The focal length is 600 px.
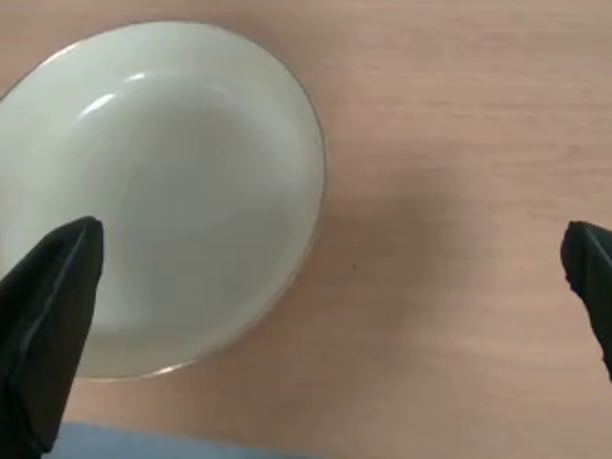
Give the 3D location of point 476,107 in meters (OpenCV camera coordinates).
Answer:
(0.067, -0.048, 0.242)

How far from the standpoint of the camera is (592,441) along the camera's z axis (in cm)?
18.6

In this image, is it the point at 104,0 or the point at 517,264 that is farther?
the point at 104,0

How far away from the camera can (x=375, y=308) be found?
0.691 feet

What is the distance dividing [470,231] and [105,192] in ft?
0.465

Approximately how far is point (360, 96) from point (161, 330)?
12.2cm

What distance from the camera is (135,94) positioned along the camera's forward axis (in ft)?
0.856

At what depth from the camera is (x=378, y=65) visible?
25.6 cm

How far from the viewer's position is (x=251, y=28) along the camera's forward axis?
27.3 cm

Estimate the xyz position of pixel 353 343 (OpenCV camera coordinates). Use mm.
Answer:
(16, 39, 206)

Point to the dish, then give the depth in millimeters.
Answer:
(139, 198), 239 millimeters

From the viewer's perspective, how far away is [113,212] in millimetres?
237

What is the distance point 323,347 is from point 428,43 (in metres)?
0.138

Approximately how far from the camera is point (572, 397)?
0.192 metres

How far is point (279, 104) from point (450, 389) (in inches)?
5.04

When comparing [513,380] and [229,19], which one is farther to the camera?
[229,19]

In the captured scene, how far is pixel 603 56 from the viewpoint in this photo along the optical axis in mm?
247
